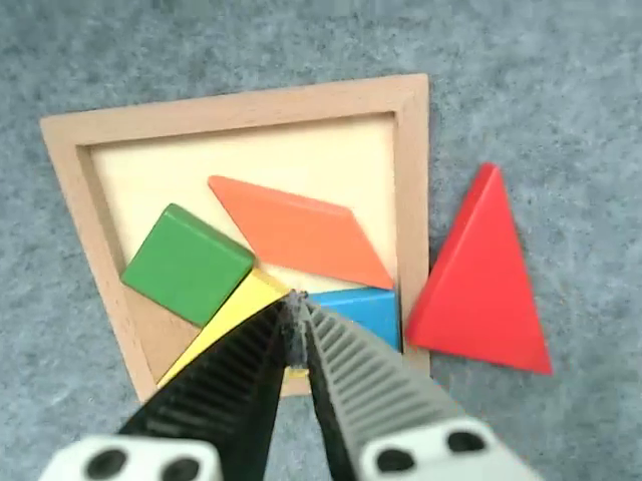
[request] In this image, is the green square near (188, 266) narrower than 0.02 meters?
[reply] No.
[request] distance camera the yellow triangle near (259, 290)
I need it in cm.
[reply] Approximately 16.4 centimeters.
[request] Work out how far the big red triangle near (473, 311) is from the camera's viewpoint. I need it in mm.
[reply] Close to 161 millimeters.
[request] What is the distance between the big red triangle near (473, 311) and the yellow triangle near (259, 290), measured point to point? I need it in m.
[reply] About 0.077 meters apart.
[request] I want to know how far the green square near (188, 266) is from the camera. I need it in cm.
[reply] I'd say 16.1 centimeters.
